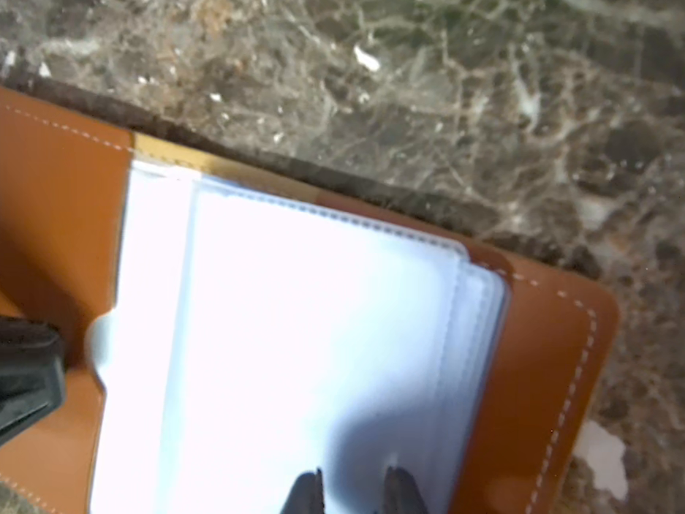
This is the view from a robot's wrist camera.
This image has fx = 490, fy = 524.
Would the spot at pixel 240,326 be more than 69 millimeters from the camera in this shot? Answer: Yep.
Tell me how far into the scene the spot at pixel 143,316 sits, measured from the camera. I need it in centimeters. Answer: 11.8 centimeters.
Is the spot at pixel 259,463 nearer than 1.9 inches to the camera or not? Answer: Nope.
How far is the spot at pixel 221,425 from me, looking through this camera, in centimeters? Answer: 11.4 centimeters.
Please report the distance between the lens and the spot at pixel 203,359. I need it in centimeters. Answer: 11.3 centimeters.
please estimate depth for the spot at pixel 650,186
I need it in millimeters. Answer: 83 millimeters.
